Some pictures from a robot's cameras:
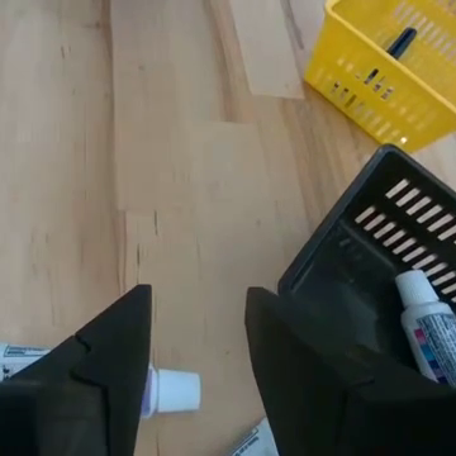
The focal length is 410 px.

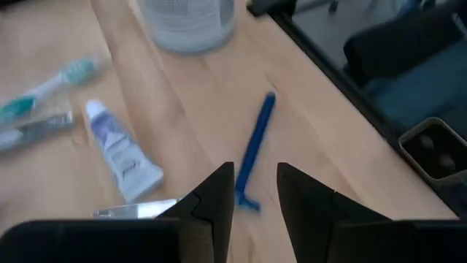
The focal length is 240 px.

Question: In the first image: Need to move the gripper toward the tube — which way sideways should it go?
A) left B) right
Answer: B)

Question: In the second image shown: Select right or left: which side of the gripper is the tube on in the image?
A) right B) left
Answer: B)

